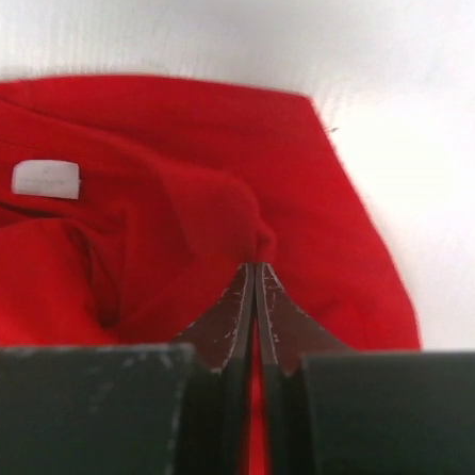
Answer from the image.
Prompt: how wide the white neck label is? Tell me briefly.
Response: Roughly 1.6 cm.

Prompt: What's the span of the white neck label along its longest direction? Tell me briefly.
Response: 2.9 cm or so.

